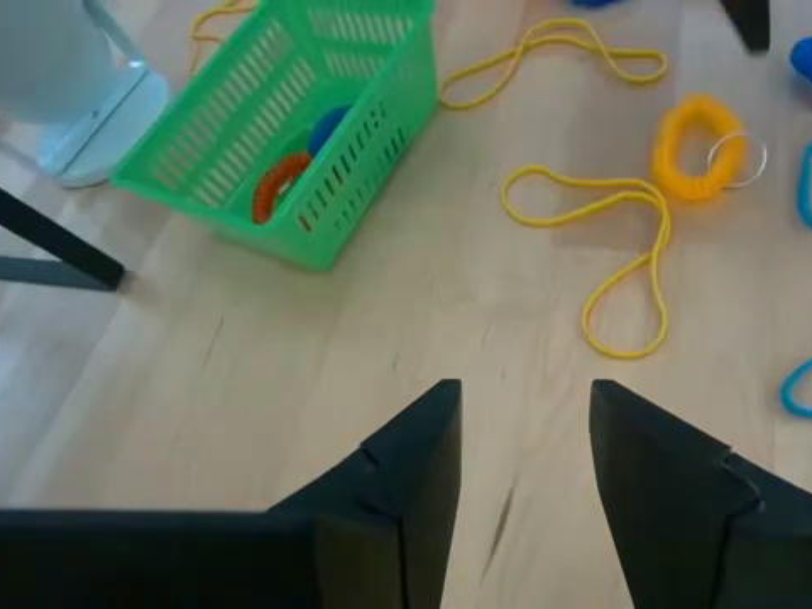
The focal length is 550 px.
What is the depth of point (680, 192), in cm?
24.6
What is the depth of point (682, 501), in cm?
6.8
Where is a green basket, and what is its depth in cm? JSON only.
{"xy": [317, 56], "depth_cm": 33.7}
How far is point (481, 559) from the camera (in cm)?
19.8
